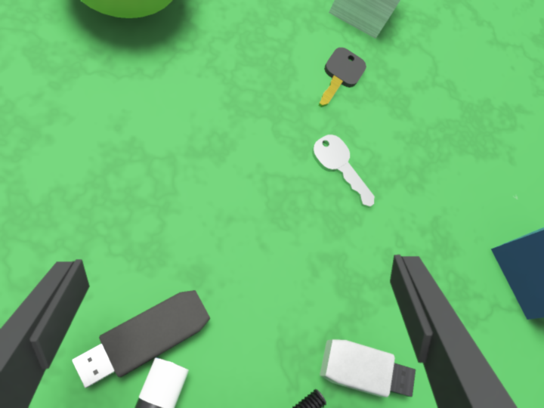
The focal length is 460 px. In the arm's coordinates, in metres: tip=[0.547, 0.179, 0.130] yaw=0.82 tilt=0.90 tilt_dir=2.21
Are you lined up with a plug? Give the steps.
Plug: pixel (143, 338)
Going straight down, the gripper lands at: (215, 299)
Gap right in the picture ~ -0.030 m
Gap up in the picture ~ -0.017 m
Picture right, in the arm's axes = (cos(yaw), sin(yaw)) = (cos(0.82), sin(0.82)) = (0.682, 0.731)
Picture up, in the arm's axes = (-sin(yaw), cos(yaw)) = (-0.731, 0.682)
Move = gap right * picture right + gap up * picture up = -0.030 * (0.682, 0.731) + (-0.017) * (-0.731, 0.682) = (-0.008, -0.034) m
New position = tip + move = (0.547, 0.179) + (-0.008, -0.034) = (0.539, 0.145) m
Distance to move = sqrt((-0.008)**2 + (-0.034)**2) = 0.035 m
Lined up (within 0.02 m)? 0.035 >= 0.02, so no
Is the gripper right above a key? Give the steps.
Key: pixel (340, 164)
Going straight down, the gripper lands at: (215, 299)
Gap right in the picture ~ 0.062 m
Gap up in the picture ~ 0.070 m
Picture right, in the arm's axes = (cos(yaw), sin(yaw)) = (cos(0.82), sin(0.82)) = (0.682, 0.731)
Picture up, in the arm's axes = (-sin(yaw), cos(yaw)) = (-0.731, 0.682)
Move = gap right * picture right + gap up * picture up = 0.062 * (0.682, 0.731) + 0.070 * (-0.731, 0.682) = (-0.009, 0.093) m
New position = tip + move = (0.547, 0.179) + (-0.009, 0.093) = (0.538, 0.272) m
Distance to move = sqrt((-0.009)**2 + 0.093**2) = 0.093 m
Lined up (within 0.02 m)? 0.093 >= 0.02, so no
